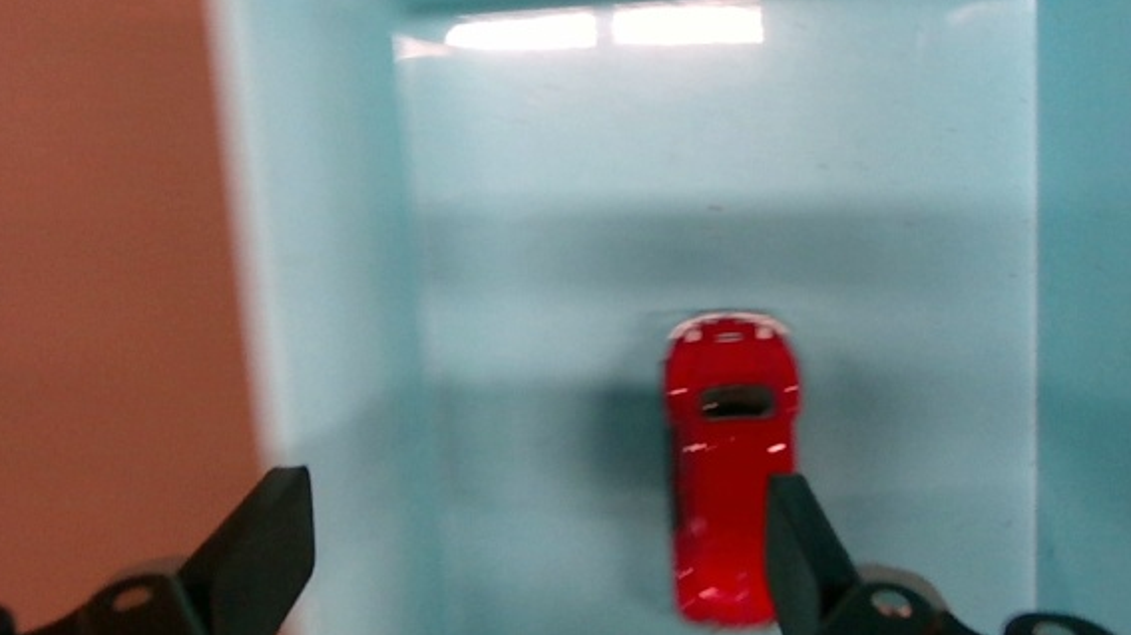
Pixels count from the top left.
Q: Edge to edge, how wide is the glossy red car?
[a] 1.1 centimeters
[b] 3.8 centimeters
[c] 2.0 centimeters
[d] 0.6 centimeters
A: [b] 3.8 centimeters
